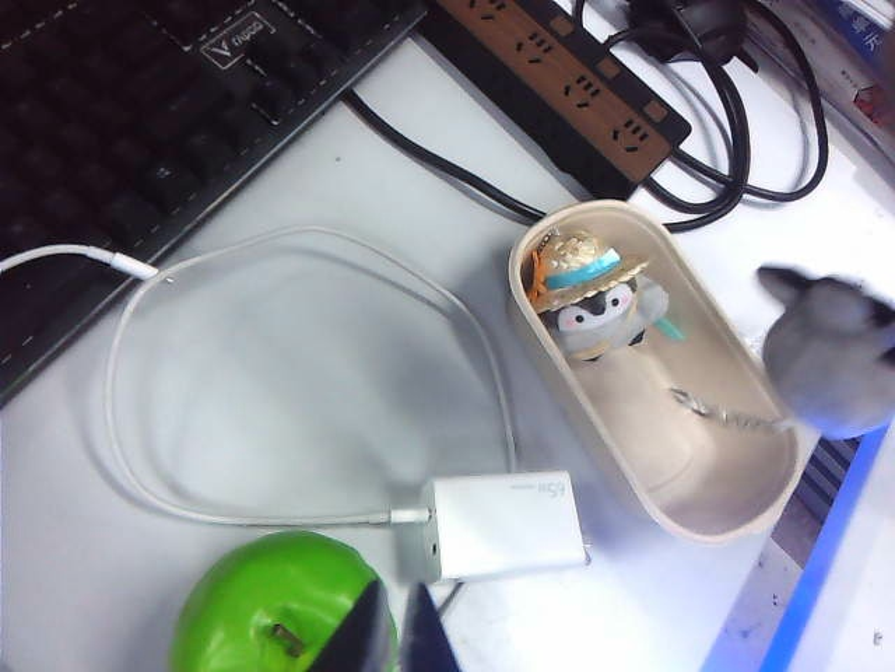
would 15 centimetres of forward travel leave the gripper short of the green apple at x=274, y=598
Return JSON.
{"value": false}
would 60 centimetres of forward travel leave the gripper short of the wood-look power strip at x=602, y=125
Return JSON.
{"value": false}
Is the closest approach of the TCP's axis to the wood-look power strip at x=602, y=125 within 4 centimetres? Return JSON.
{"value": false}
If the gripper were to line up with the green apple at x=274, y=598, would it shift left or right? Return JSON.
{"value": "left"}
